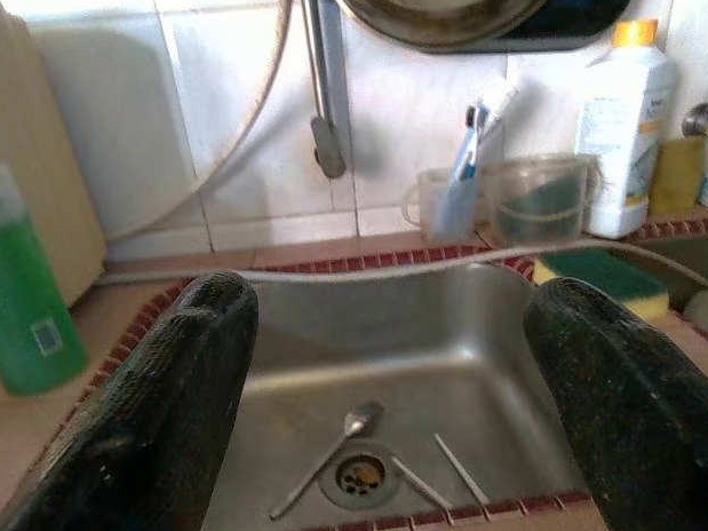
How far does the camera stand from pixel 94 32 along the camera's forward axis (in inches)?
19.48

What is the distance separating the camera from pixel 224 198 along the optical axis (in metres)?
0.581

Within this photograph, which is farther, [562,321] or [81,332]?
[81,332]

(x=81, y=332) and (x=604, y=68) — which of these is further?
(x=604, y=68)

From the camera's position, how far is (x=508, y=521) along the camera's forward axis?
9.30 inches

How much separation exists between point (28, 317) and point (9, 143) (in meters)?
0.161

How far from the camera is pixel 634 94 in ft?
1.564

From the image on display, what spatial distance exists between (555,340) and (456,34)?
18.71 inches

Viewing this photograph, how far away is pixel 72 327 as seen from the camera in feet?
1.254

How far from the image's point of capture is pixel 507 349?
1.755ft

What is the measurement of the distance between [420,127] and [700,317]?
1.285ft

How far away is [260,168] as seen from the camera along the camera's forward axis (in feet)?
1.868

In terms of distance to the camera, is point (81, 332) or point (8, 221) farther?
point (81, 332)

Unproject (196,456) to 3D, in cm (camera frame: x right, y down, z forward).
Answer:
(-2.5, 3.0, 7.1)

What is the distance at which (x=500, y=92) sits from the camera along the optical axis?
478 millimetres

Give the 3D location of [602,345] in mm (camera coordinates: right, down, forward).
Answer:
(42, 13, 76)

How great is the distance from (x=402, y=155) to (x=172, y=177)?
0.937 feet

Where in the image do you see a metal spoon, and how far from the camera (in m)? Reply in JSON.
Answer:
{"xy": [329, 457], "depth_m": 0.493}
